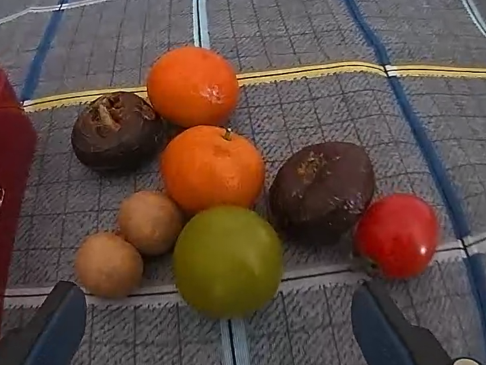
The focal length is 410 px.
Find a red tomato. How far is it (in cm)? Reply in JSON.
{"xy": [397, 234], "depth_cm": 13.0}
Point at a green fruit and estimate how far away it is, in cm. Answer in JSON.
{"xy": [228, 252], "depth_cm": 12.0}
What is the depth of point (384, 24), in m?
0.238
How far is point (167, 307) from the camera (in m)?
0.146
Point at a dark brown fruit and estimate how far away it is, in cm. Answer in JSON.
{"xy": [320, 192], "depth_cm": 14.1}
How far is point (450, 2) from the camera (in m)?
0.255
